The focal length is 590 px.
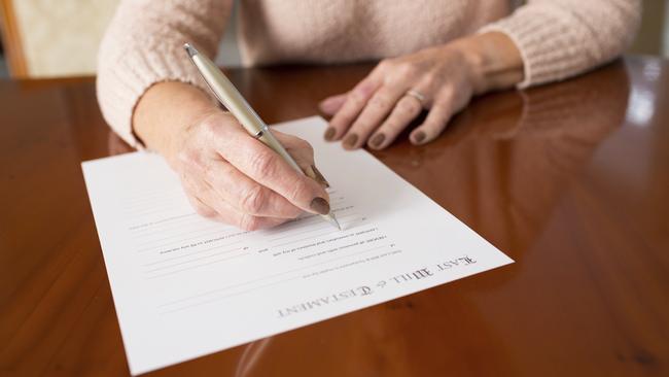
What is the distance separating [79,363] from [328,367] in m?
0.15

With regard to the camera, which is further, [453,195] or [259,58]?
[259,58]

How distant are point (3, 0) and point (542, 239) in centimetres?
116

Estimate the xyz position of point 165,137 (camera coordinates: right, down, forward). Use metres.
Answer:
(-0.17, -0.05, 0.60)

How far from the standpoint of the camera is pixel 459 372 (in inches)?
12.9

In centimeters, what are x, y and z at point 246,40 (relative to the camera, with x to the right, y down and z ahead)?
(-15, -24, 98)

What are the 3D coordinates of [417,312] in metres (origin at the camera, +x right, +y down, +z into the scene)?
(0.05, 0.08, 0.38)

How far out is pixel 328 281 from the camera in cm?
41

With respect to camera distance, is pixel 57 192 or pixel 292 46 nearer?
pixel 57 192

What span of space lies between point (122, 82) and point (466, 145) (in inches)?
15.8

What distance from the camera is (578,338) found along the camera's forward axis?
1.14 feet

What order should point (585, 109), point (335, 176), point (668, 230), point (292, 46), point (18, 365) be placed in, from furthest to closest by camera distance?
point (292, 46)
point (585, 109)
point (335, 176)
point (668, 230)
point (18, 365)

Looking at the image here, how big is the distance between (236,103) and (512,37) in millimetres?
484

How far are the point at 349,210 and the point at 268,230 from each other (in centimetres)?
7

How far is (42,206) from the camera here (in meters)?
0.55

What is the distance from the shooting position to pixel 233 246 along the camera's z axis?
463 millimetres

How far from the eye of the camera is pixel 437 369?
0.33 m

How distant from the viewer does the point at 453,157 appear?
610 millimetres

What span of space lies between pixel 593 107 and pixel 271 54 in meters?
0.49

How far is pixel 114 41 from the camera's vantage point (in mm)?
734

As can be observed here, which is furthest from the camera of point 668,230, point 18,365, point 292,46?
point 292,46

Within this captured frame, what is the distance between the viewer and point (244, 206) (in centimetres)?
46

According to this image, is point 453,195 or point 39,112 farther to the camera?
point 39,112
